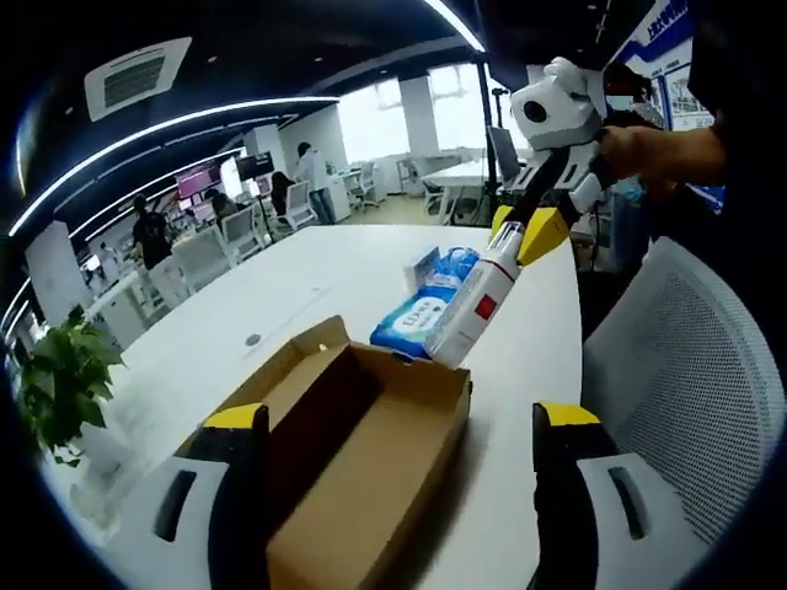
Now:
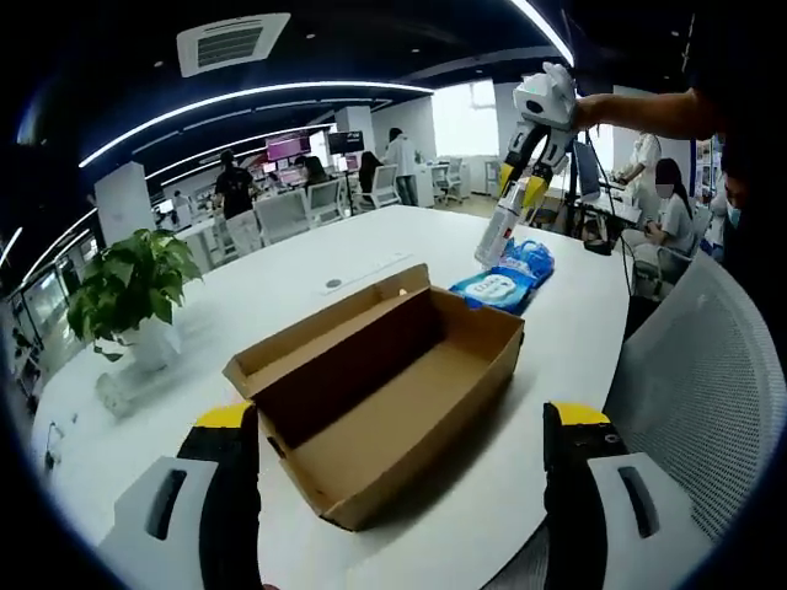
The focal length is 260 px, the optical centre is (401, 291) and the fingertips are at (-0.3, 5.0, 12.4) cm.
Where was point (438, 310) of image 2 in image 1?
[367, 365]
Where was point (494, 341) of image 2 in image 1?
[442, 392]
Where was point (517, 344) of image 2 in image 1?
[467, 393]
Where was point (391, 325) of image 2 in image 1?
[321, 389]
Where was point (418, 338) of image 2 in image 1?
[356, 397]
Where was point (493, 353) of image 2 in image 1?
[447, 407]
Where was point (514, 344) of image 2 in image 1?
[465, 394]
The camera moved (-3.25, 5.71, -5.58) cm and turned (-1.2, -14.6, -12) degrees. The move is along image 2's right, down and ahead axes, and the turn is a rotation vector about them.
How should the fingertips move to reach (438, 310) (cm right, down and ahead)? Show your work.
Match in image 1: (367, 365)
Lens distortion: small
With the camera's turn undone = (367, 365) rotated by (1.2, 14.6, 12) degrees = (419, 357)
Disparity in y = 357 - 310 = 47 px
Pixels from centre = 357 - 291 = 66 px
Depth = (focal length * move down - pixels from centre * move ahead) / disparity = (260 * 5.71 - 66 * (-5.58)) / 47 = (1484.6 - (-368.28)) / 47 = 1852.88 / 47 = 39.4 cm
Right of the camera = (x - centre x) * depth / focal length = (438 - 401) * 39.4 / 260 = 5.6 cm
Down from the camera = (y - centre y) * depth / focal length = (310 - 291) * 39.4 / 260 = 2.9 cm
From the fingertips = (right, down, depth) - fingertips = (5.6, 2.9, 39.4) - (-0.3, 5.0, 12.4) = (5.9, -2.1, 27.0) cm
Would the fingertips close on that exact spot? no
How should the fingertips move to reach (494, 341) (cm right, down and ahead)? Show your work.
Match in image 1: (442, 392)
Lens distortion: small
With the camera's turn undone = (442, 392) rotated by (1.2, 14.6, 12) degrees = (490, 406)
Disparity in y = 406 - 341 = 65 px
Pixels from centre = 406 - 291 = 115 px
Depth = (focal length * move down - pixels from centre * move ahead) / disparity = (260 * 5.71 - 115 * (-5.58)) / 65 = (1484.6 - (-641.7)) / 65 = 2126.3 / 65 = 32.7 cm
Right of the camera: about 12.4 cm
Down from the camera: about 6.6 cm
From the fingertips = (right, down, depth) - fingertips = (12.4, 6.6, 32.7) - (-0.3, 5.0, 12.4) = (12.7, 1.6, 20.3) cm
Would the fingertips close on that exact spot? no
